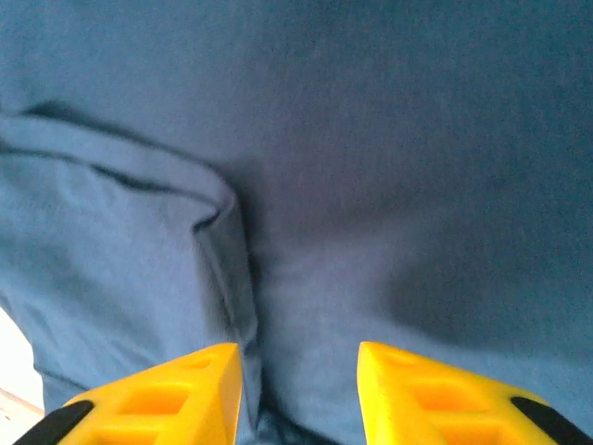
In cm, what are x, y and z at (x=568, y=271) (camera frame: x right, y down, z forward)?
(5.4, 0.9, 7.0)

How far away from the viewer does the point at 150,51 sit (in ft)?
0.30

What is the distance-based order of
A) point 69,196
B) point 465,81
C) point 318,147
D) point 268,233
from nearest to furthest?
point 465,81 → point 318,147 → point 268,233 → point 69,196

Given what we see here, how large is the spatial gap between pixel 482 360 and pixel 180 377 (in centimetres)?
7.3

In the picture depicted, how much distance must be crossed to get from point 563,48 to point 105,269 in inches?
5.92

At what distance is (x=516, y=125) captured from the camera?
0.206 ft

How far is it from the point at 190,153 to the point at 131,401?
0.06 meters

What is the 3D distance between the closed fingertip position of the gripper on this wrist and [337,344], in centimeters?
2.6

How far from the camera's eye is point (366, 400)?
82 millimetres

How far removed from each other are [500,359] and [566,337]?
16mm

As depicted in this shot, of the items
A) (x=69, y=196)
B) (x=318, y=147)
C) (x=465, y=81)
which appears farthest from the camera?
(x=69, y=196)

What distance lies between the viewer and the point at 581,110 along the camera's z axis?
5.8 cm

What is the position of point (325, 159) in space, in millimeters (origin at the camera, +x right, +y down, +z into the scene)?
(8, -15, 85)

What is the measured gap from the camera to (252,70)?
0.08 m

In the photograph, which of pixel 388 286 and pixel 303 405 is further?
pixel 303 405

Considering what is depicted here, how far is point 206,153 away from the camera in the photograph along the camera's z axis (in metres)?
0.10

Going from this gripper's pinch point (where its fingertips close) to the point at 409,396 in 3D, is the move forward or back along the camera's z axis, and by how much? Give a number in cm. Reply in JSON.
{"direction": "back", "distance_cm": 2.9}

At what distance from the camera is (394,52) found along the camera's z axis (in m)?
0.07

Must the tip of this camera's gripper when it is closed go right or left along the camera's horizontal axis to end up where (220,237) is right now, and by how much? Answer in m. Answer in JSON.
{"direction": "left", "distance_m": 0.021}

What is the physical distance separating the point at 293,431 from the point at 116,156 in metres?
0.13

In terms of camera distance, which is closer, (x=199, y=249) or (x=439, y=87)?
(x=439, y=87)

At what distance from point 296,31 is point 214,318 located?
0.08 meters

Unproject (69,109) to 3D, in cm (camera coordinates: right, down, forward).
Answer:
(-7.1, -3.6, 11.5)

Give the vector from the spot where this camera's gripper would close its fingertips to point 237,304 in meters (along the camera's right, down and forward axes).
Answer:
(-0.018, -0.011, 0.018)

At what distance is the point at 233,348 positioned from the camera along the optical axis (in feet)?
0.28

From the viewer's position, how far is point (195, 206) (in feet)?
0.35
